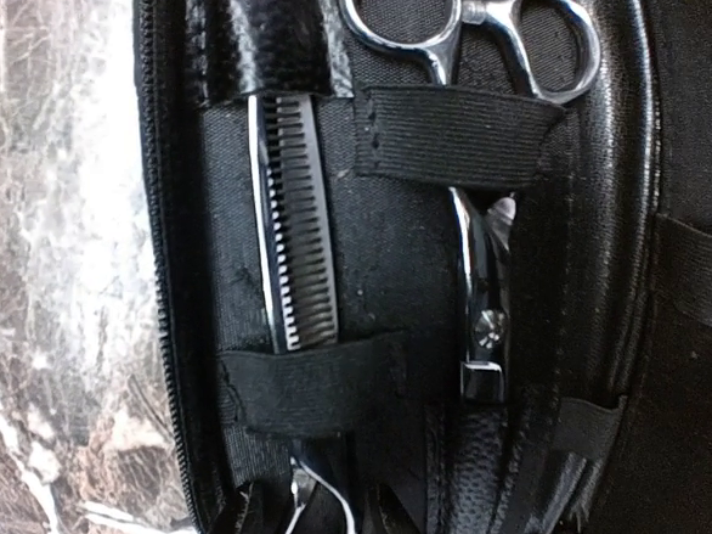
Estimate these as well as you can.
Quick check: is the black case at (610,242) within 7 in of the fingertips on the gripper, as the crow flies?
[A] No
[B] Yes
B

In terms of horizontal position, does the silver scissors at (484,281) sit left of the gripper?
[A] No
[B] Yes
A

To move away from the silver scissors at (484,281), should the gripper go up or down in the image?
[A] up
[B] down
B

